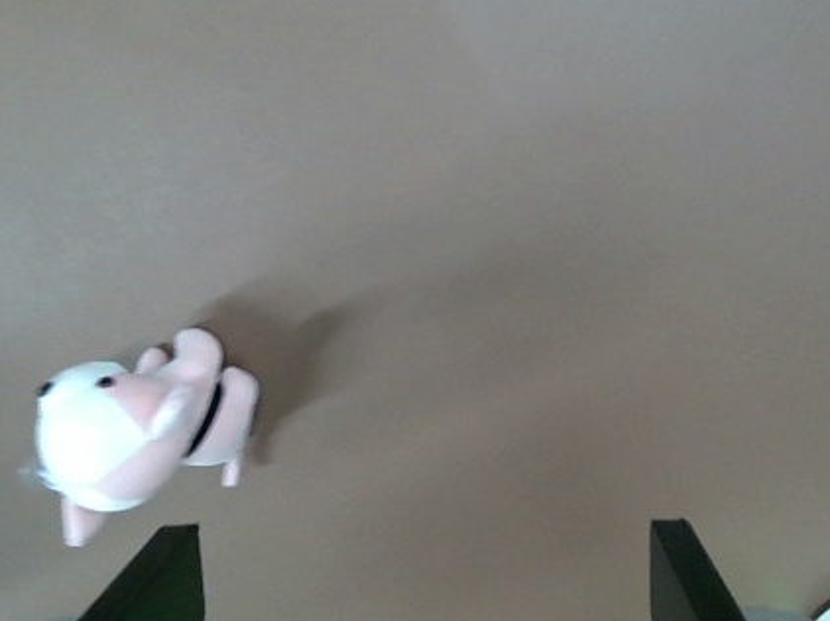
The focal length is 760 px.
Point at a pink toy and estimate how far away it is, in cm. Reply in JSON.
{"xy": [115, 429], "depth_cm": 55.5}
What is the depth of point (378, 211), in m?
0.63
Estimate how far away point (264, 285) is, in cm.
66.4
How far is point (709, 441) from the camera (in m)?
0.65
